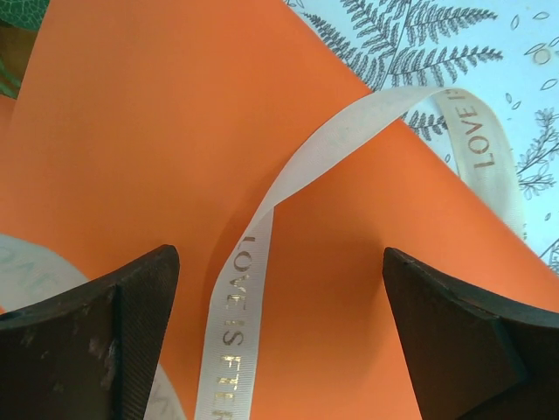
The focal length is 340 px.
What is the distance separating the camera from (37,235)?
0.14m

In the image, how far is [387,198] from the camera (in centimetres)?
15.2

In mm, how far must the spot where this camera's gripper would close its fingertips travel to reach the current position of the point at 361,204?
42

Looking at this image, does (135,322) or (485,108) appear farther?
(485,108)

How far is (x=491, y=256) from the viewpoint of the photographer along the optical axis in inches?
6.03

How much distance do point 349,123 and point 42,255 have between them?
14.4 centimetres

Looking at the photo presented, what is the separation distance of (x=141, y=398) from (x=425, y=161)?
0.481 feet

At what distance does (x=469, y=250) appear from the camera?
0.500ft

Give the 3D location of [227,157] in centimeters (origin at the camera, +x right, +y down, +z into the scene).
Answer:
(-2.2, -2.4, 15.4)

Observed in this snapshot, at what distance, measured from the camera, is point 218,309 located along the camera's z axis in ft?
0.49

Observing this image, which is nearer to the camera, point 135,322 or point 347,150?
point 135,322

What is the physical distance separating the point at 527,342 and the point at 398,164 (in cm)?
10.3

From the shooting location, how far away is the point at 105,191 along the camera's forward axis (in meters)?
0.15

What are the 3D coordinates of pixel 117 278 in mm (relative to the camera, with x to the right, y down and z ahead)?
(-48, 21, 104)

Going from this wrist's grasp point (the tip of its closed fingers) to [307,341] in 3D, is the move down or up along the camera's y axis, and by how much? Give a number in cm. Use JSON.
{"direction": "down", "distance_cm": 3.8}

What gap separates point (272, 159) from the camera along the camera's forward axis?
6.11 inches

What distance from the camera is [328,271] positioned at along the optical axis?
15.0 cm

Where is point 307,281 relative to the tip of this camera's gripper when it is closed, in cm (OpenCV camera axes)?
(1.3, 1.2, 0.0)

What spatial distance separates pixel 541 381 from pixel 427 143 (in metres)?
0.14

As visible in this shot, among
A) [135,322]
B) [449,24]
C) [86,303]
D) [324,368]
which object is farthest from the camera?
[449,24]

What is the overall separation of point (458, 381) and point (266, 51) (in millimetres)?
147

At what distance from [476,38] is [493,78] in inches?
0.87

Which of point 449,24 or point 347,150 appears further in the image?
point 449,24

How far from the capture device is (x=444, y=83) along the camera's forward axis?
0.574ft

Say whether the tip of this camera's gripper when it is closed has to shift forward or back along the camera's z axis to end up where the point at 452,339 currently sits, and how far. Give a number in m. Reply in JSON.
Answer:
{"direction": "back", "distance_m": 0.063}

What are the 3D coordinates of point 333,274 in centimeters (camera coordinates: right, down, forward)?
(2.5, 2.8, 15.0)

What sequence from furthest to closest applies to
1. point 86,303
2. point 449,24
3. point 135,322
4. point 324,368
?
point 449,24, point 324,368, point 135,322, point 86,303
